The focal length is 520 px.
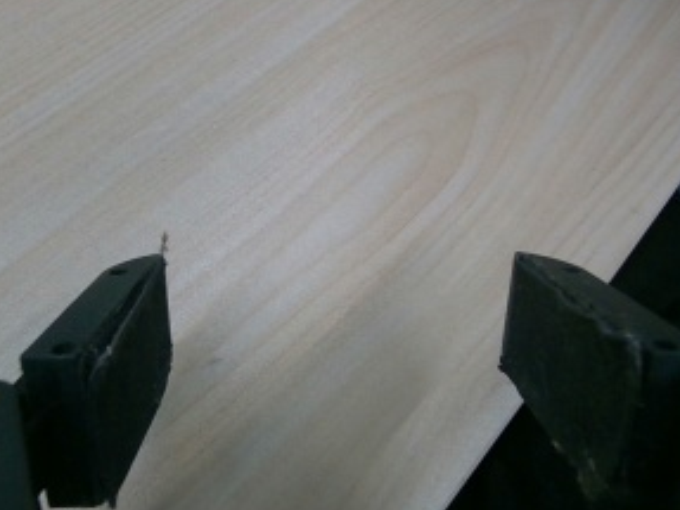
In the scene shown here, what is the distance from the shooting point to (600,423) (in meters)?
0.074

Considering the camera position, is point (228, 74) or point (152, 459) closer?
point (152, 459)

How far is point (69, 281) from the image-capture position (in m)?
0.117

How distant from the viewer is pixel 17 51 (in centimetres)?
13.8

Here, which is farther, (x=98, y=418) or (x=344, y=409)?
(x=344, y=409)

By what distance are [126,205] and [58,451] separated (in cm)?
7.8

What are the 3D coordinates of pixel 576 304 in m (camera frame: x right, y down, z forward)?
(0.036, 0.008, 0.081)

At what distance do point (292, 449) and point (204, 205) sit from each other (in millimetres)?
63

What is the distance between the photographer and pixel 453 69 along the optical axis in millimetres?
162

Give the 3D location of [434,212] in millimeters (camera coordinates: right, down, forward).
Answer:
(25, -12, 142)

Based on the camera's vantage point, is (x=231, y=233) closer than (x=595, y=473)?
No

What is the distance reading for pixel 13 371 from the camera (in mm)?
108

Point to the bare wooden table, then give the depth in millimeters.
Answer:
(271,143), 141 millimeters

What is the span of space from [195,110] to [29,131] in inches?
1.74

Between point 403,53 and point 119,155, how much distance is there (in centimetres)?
9.1

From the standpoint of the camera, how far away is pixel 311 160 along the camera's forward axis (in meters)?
0.141

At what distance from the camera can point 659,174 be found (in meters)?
0.160

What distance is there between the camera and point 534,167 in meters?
0.153
